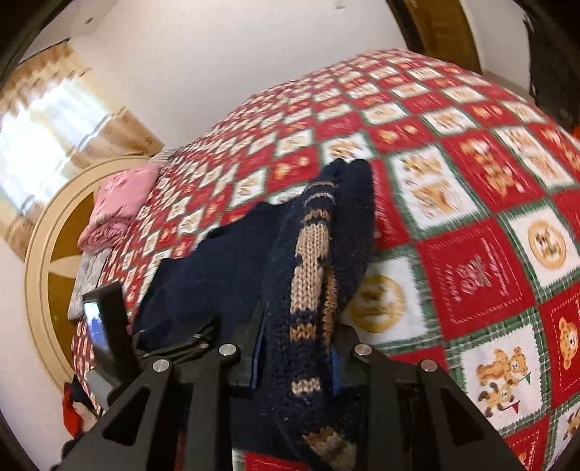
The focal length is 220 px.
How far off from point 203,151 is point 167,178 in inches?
11.81

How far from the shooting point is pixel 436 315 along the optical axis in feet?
0.480

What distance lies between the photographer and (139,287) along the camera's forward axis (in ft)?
1.495

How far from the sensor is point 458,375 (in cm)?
11.0

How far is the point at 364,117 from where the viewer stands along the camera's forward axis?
357 millimetres

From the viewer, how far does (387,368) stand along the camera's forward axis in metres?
0.064

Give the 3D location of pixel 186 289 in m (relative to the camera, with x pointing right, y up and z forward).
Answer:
(-0.144, -0.055, 0.275)

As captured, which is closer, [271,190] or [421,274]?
[421,274]

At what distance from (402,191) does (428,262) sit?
9.8 cm

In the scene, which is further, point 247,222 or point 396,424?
point 247,222

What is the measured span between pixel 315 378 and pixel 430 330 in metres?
0.121

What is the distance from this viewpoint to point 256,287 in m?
0.226

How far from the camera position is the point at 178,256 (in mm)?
432

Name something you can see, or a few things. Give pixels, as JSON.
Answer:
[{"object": "curved headboard", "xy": [39, 253]}]

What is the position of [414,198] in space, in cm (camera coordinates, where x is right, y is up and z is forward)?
(13.6, 5.7, 21.8)

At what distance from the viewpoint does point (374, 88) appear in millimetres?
431

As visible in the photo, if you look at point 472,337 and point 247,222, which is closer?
point 472,337

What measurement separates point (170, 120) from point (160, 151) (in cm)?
30.9
